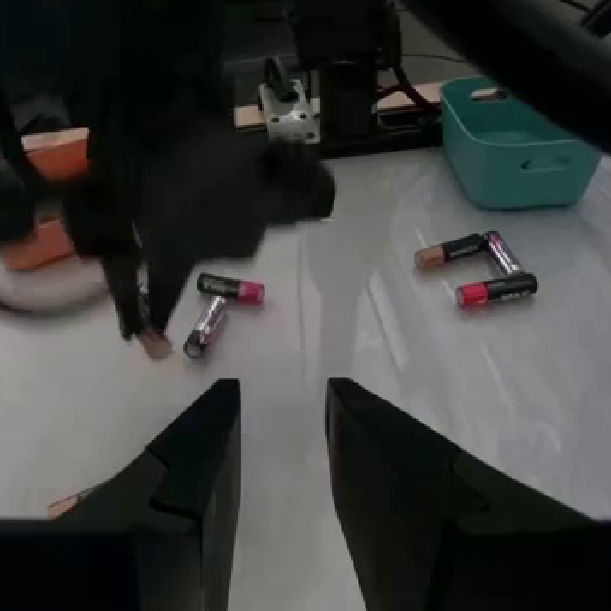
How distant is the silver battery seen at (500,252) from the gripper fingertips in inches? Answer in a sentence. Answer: Distance is 13.1 inches.
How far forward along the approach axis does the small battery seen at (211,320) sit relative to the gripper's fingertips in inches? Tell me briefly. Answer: 9.7 inches ahead.
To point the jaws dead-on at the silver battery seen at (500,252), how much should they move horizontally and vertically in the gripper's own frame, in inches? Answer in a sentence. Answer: Move the gripper 7.0 inches right and 1.5 inches down.
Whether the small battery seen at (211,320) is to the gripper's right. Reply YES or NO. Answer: NO.
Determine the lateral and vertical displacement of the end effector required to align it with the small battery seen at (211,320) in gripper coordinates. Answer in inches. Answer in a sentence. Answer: To center the small battery seen at (211,320) on the tool axis, the gripper moves 0.9 inches left and 3.1 inches down.
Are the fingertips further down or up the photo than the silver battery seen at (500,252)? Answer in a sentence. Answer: In the photo, the fingertips appear further down.
